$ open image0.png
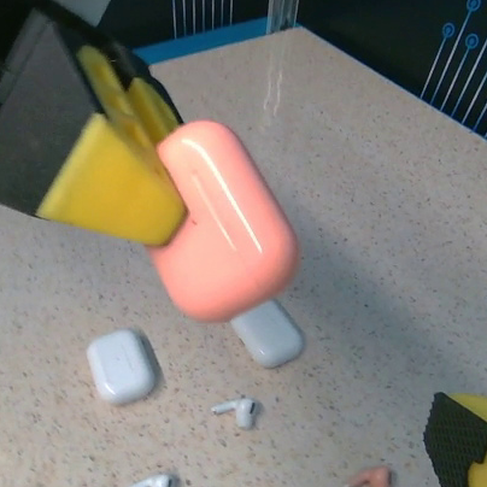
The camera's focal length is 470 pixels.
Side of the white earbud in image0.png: left.
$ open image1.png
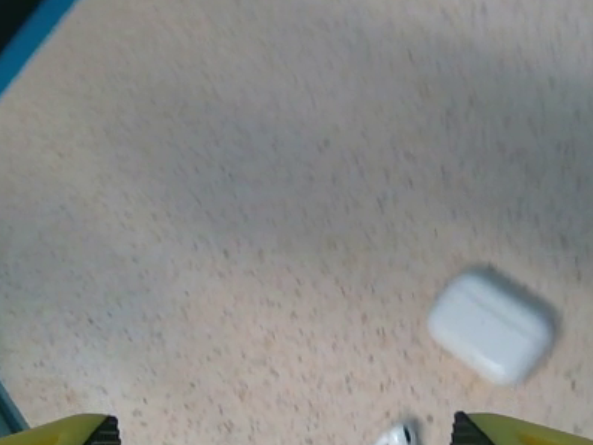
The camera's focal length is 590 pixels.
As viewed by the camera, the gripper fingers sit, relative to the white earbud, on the left.
